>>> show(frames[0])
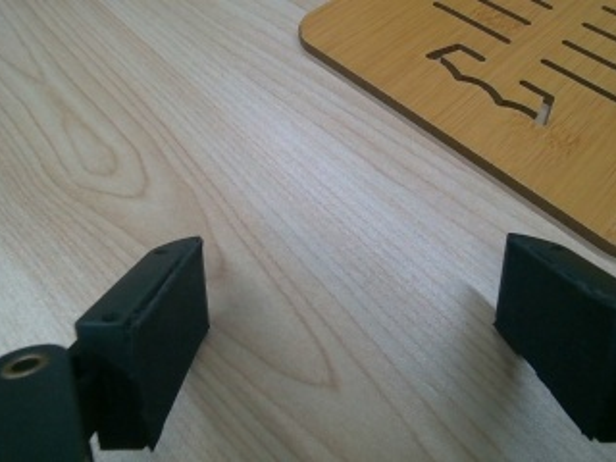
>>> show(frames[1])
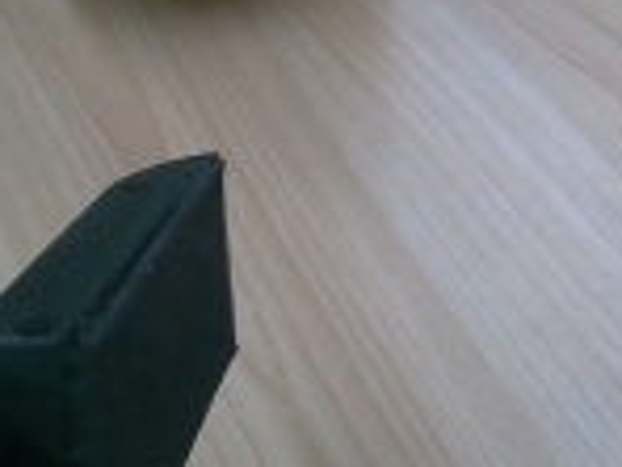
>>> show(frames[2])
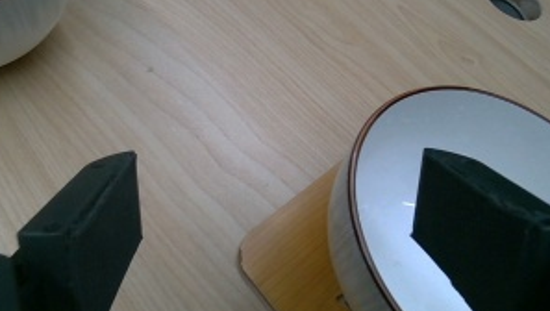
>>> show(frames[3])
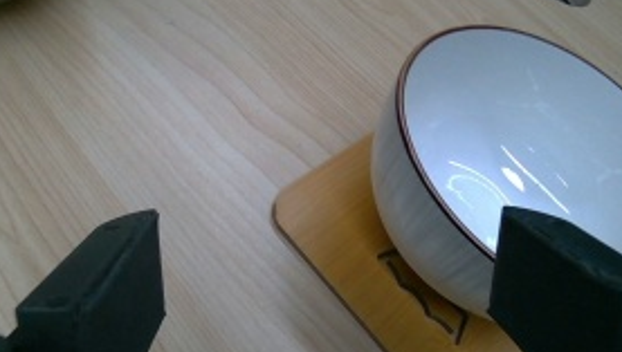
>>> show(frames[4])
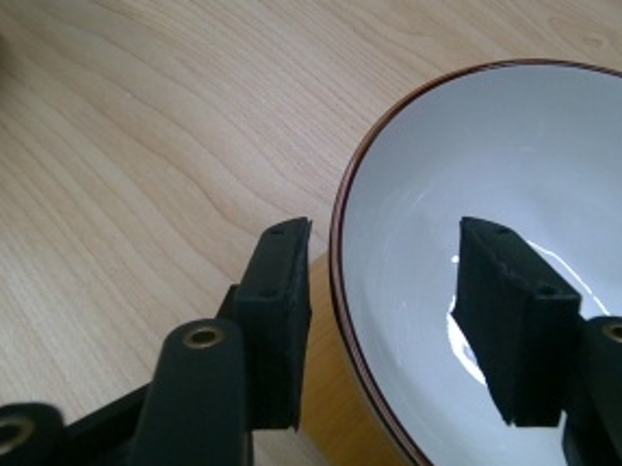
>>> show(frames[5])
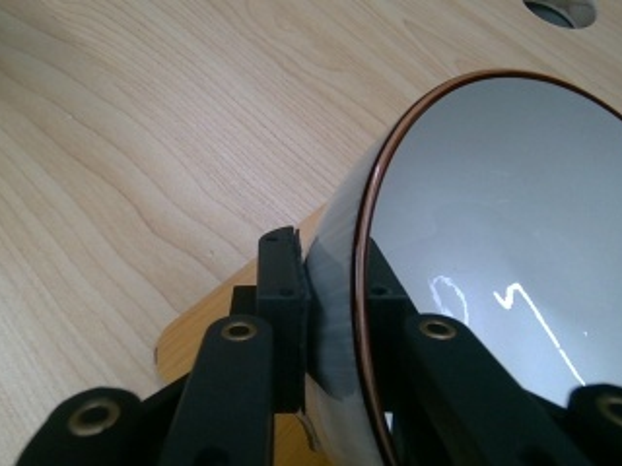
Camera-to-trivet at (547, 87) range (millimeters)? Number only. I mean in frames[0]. 138
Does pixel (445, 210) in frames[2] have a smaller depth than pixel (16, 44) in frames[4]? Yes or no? Yes.
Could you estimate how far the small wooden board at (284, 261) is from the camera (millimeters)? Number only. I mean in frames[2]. 184
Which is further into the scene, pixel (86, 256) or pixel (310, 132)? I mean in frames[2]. pixel (310, 132)
